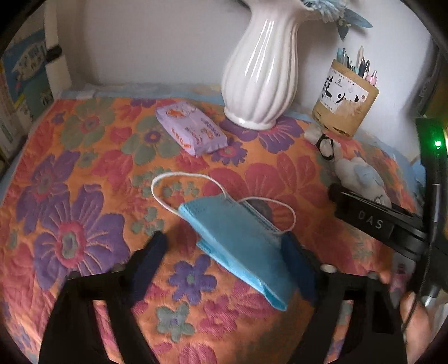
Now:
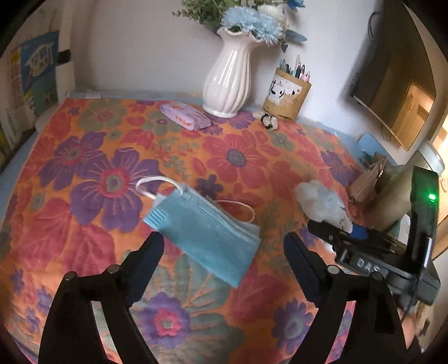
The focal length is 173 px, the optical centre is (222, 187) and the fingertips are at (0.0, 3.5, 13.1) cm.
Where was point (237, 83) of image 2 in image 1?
[275, 75]
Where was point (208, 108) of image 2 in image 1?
[231, 113]
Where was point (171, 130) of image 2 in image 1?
[161, 155]
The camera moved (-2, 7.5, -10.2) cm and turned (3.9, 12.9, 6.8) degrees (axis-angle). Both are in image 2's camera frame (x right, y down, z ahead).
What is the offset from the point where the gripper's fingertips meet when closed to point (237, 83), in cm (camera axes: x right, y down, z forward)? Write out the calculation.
Match in image 1: (275, 75)
Lens distortion: too large to triangulate
Depth by eye ≈ 25.9 cm
Right of the camera ≈ 2.6 cm
Down from the camera ≈ -17.8 cm
From the fingertips = (right, down, depth) - fingertips = (2.6, -17.8, 25.9) - (0.0, 3.5, 13.1) = (2.6, -21.3, 12.8) cm
If I closed now, would that point be between the fingertips? no
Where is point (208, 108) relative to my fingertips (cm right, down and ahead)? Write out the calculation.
Match in image 1: (231, 113)
Lens distortion: small
Without the rotation = (231, 113) rotated by (-3.9, -12.9, -6.8) degrees = (184, 127)
Parallax in x = 184 - 208 = -24 px
Pixels from centre = 184 - 222 = -38 px
Depth = (focal length * move right - pixels from centre * move ahead) / parallax = (173 * (-2) - (-38) * (-10.2)) / (-24) = (-346 - 387.6) / (-24) = -733.6 / (-24) = 30.6 cm
Right of the camera ≈ -2.6 cm
Down from the camera ≈ -15.1 cm
From the fingertips = (right, down, depth) - fingertips = (-2.6, -15.1, 30.6) - (0.0, 3.5, 13.1) = (-2.6, -18.6, 17.5) cm
If I closed now, would that point be between the fingertips? no
